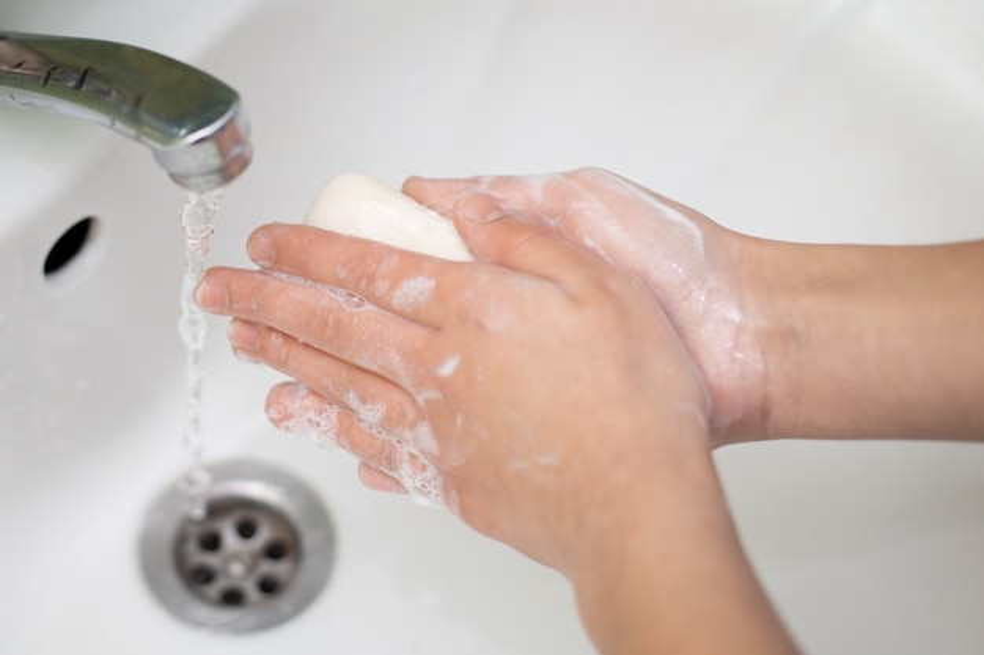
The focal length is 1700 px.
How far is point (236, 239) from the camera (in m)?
0.60
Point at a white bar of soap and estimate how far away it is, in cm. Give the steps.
Pixel: (384, 217)
Edge pixels: (318, 195), (473, 258)
Size in the image = sqrt((473 - 318)**2 + (258 - 195)**2) = 167 px
True size ~ 5.2 cm
Distance from the camera = focal length * true size / size in the image = 1700 * 5.2 / 167 = 52.9 cm
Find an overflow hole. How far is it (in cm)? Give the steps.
Pixel: (69, 245)
Edge pixels: (44, 275), (95, 217)
Size in the image = sqrt((95 - 44)**2 + (275 - 217)**2) = 77 px
True size ~ 2.4 cm
Distance from the camera = focal length * true size / size in the image = 1700 * 2.4 / 77 = 53.0 cm
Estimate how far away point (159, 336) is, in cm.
60.1
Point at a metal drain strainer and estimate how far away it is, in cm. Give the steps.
Pixel: (239, 550)
Edge pixels: (143, 572), (332, 530)
Size in the image = sqrt((332 - 143)**2 + (572 - 530)**2) = 194 px
True size ~ 7.0 cm
Distance from the camera = focal length * true size / size in the image = 1700 * 7.0 / 194 = 61.3 cm
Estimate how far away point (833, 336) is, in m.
0.53
